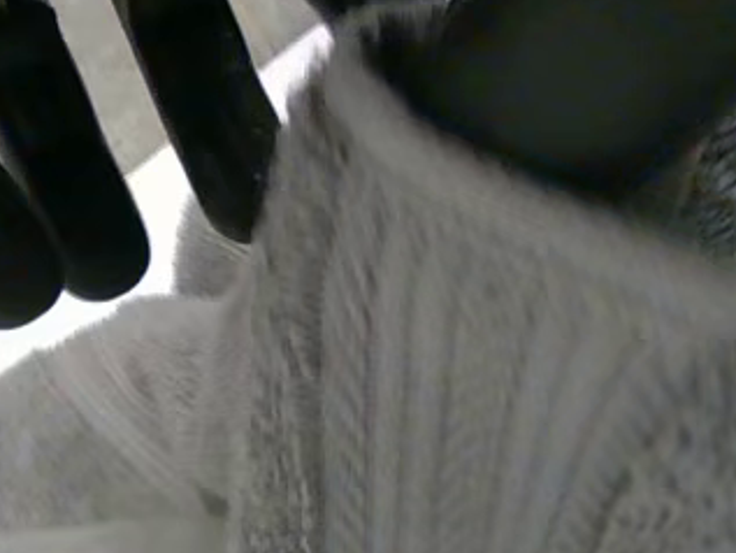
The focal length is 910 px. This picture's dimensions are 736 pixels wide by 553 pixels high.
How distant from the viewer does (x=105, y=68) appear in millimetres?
636

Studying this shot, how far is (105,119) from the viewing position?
2.115ft

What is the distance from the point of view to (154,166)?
634mm

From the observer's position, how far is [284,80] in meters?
0.638

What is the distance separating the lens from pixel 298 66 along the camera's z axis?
0.643 m

